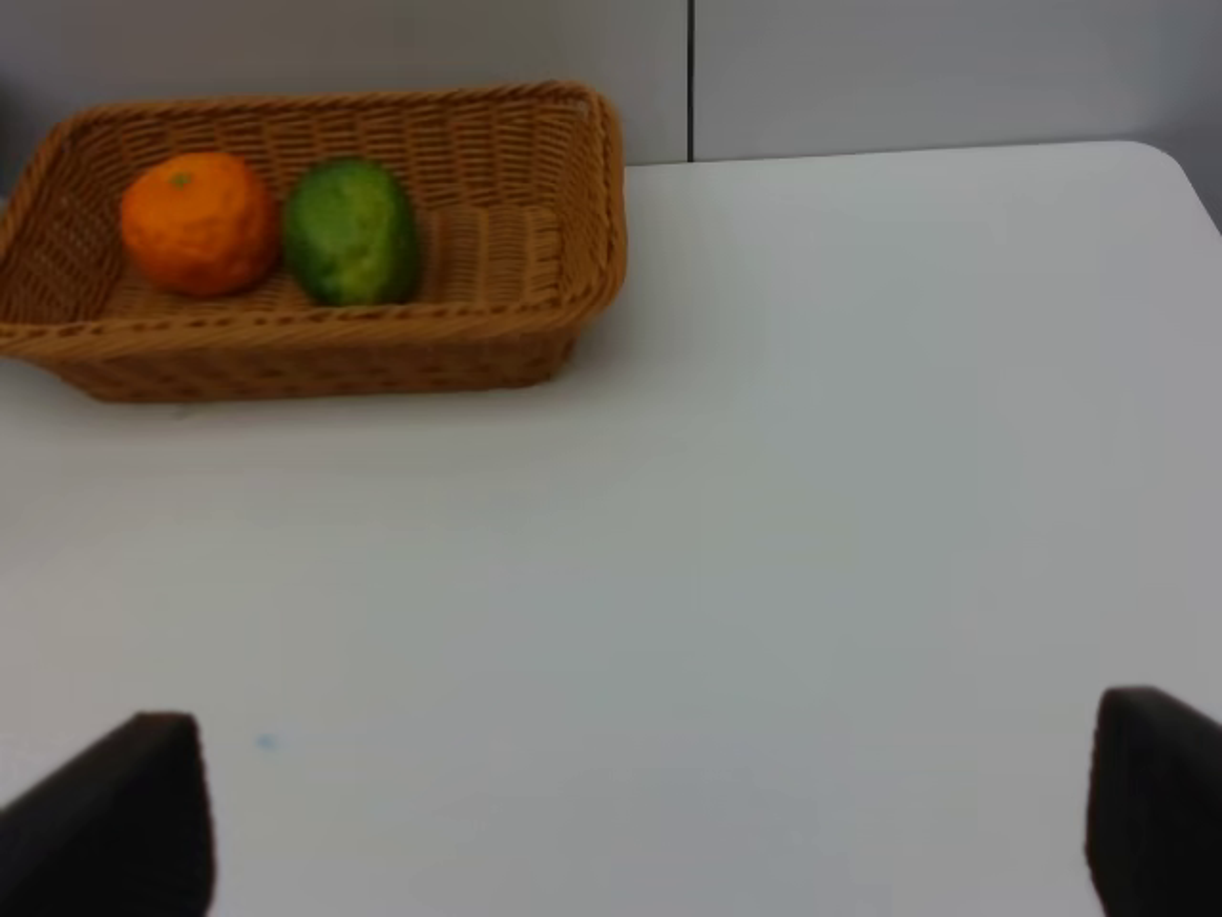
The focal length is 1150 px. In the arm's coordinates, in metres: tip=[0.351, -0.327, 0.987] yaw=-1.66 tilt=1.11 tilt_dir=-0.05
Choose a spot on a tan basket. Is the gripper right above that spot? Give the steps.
Tan basket: at (556, 325)
Where the gripper would land: below the image
Offset right in the image: about -0.040 m
Offset up in the image: about 0.304 m
Image right, in the arm's axes = (cos(yaw), sin(yaw)) = (cos(-1.66), sin(-1.66)) = (-0.089, -0.996)
Image up, in the arm's axes = (-sin(yaw), cos(yaw)) = (0.996, -0.089)
Move = offset right * image right + offset up * image up = -0.040 * (-0.089, -0.996) + 0.304 * (0.996, -0.089) = (0.306, 0.013) m
New position = tip + move = (0.351, -0.327) + (0.306, 0.013) = (0.657, -0.314) m
Distance to move = sqrt(0.306^2 + 0.013^2) = 0.306 m
Lined up (within 0.02 m)? 0.306 >= 0.02, so no
